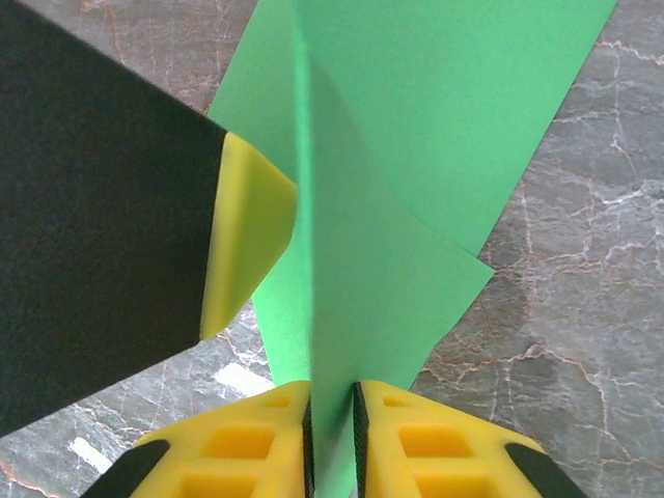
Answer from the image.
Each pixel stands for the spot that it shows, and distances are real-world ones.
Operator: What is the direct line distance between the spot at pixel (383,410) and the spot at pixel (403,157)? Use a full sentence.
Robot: A string stretched from the spot at pixel (383,410) to the spot at pixel (403,157) would measure 6.7 cm.
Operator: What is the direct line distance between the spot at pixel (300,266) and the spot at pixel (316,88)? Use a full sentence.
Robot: A string stretched from the spot at pixel (300,266) to the spot at pixel (316,88) would measure 5.3 cm.
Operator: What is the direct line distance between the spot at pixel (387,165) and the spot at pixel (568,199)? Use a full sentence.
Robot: A string stretched from the spot at pixel (387,165) to the spot at pixel (568,199) would measure 4.7 cm.
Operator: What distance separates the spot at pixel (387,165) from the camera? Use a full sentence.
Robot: The spot at pixel (387,165) appears at a camera distance of 11.3 cm.
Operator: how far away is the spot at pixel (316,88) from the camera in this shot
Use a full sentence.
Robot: The distance between the lens and the spot at pixel (316,88) is 11.9 cm.
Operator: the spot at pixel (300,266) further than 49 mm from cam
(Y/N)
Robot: Y.
